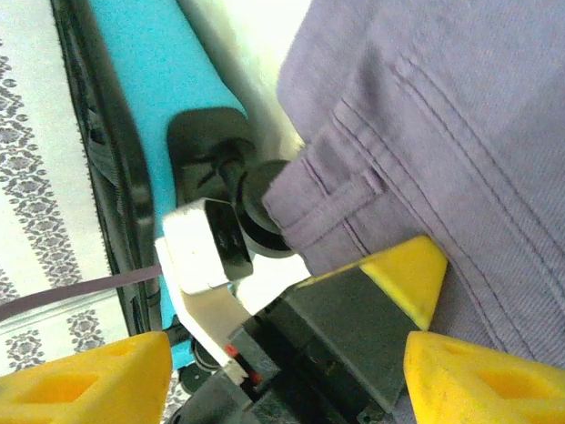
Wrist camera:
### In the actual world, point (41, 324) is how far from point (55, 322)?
Approx. 33 millimeters

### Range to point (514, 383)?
Approx. 71 millimeters

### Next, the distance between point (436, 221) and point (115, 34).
Approx. 259 millimeters

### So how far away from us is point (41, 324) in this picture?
Approx. 934 millimeters

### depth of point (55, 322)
Approx. 946 millimeters

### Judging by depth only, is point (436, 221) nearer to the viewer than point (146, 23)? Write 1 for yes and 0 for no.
1

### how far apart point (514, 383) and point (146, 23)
Approx. 327 millimeters

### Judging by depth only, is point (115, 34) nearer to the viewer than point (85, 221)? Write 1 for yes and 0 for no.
1

